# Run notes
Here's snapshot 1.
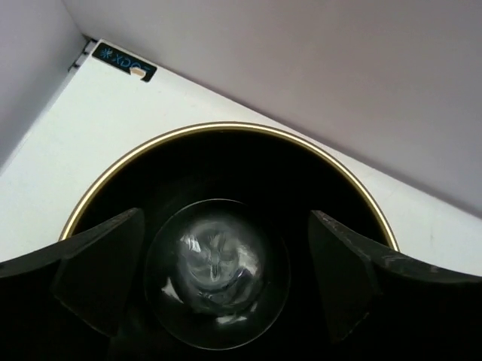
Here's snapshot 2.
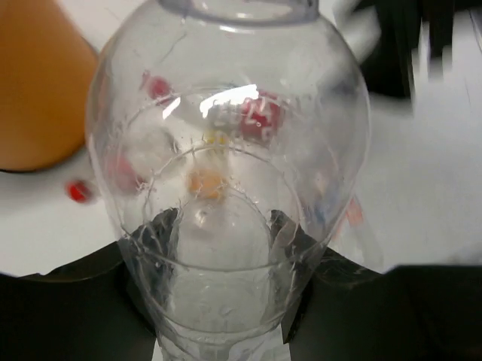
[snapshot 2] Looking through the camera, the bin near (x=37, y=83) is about 25.7 cm away.
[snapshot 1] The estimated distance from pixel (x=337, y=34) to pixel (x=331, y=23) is 1.4 cm.
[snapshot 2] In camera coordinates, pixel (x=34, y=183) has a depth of 42.5 cm.
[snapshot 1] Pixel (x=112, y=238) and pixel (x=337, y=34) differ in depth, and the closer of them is pixel (x=112, y=238).
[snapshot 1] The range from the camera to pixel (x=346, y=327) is 9.6 cm.
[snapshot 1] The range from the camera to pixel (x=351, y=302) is 9.2 cm.
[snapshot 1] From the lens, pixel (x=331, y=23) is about 29.3 cm away.
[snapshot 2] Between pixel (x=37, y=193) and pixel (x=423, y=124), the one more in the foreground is pixel (x=37, y=193).
